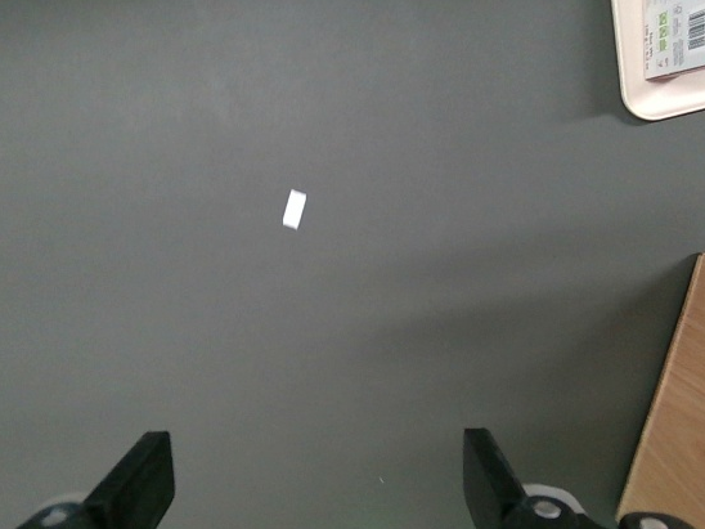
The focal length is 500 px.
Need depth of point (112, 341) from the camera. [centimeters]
57.0
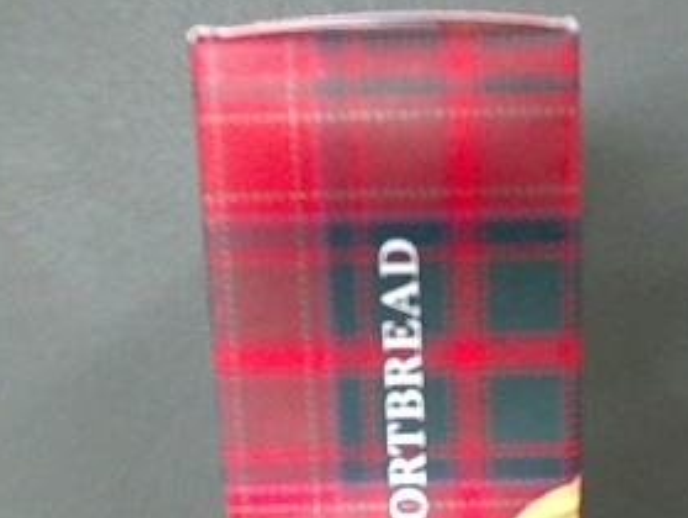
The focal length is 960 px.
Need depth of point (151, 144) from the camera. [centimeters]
24.7
